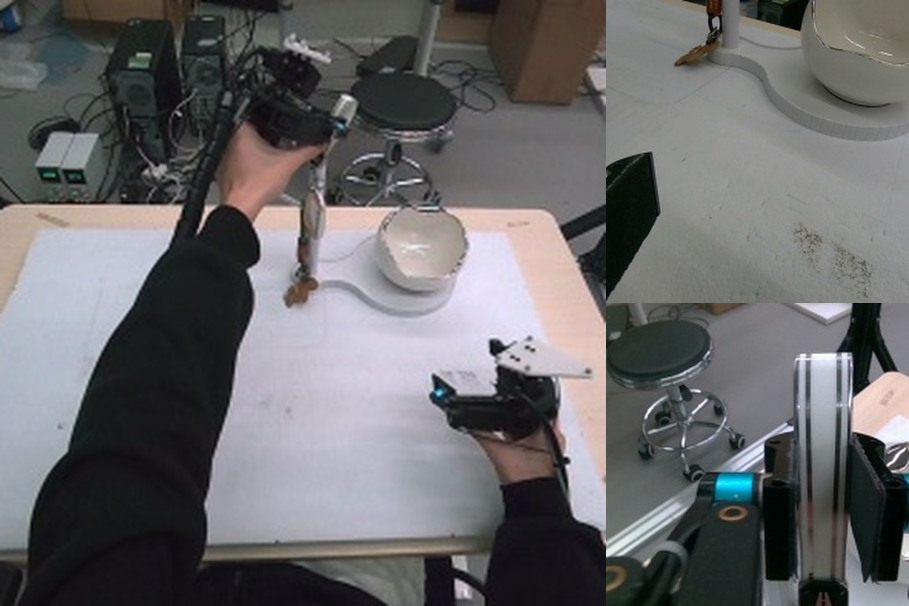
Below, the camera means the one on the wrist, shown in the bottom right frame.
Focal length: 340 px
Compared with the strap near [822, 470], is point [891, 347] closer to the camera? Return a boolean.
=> false
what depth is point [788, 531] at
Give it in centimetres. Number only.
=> 8.2
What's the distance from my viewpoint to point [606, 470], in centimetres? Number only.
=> 131.5
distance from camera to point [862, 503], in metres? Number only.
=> 0.085
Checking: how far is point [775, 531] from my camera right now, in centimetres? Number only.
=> 8.2
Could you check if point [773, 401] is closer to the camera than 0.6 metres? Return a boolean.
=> false
